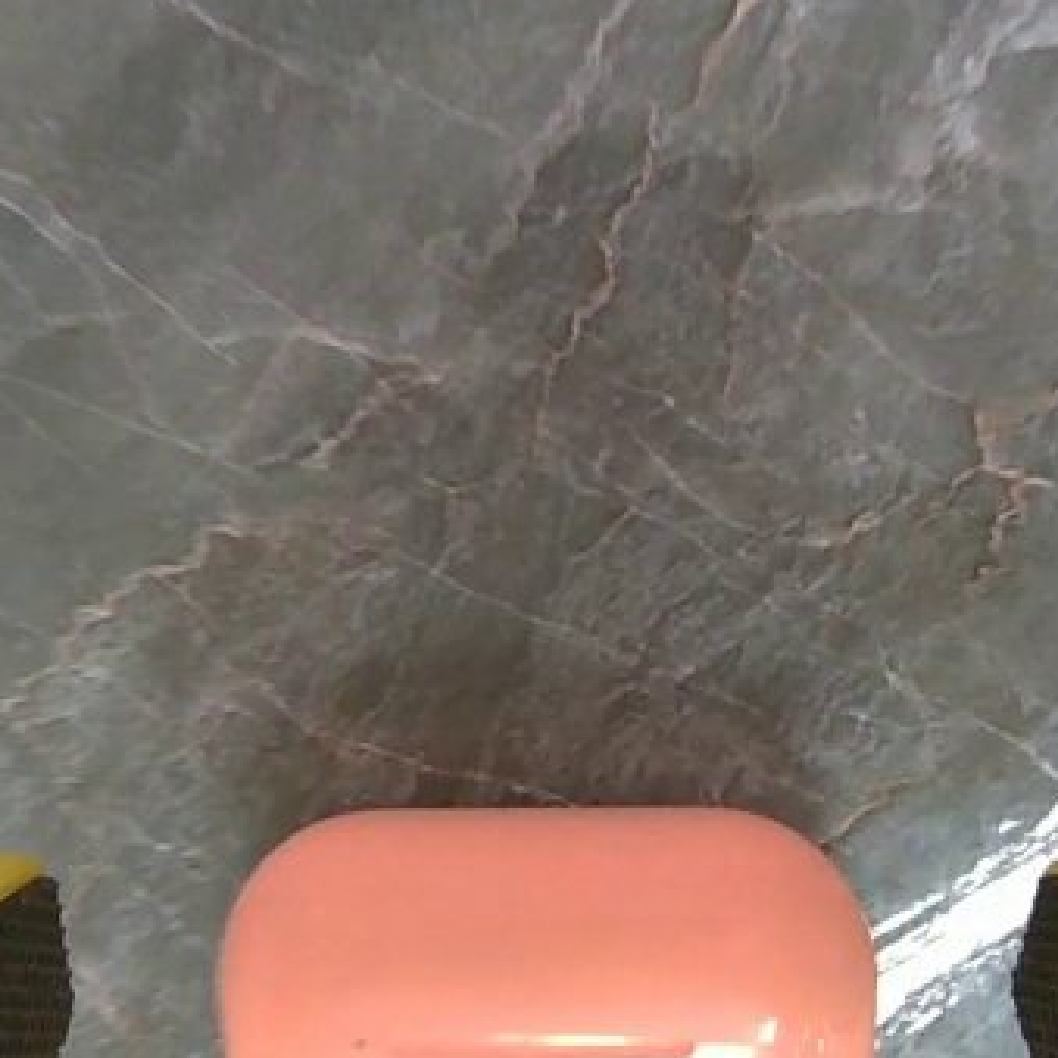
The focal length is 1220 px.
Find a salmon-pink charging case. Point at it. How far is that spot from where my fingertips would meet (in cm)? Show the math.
Where the fingertips would meet: at (541, 913), depth ≈ 9.3 cm
Salmon-pink charging case: at (513, 1009), depth ≈ 10.4 cm
Ahead = object depth − fingertip depth = 10.4 − 9.3 = 1.1 cm
Right of the fingertips ≈ -0.2 cm
Down from the fingertips ≈ 1.2 cm
Distance = √(ahead² + right² + down²) = √(1.1² + (-0.2)² + 1.2²) = 1.6 cm
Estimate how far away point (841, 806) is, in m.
0.121
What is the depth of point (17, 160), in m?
0.115
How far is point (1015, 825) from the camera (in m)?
0.120
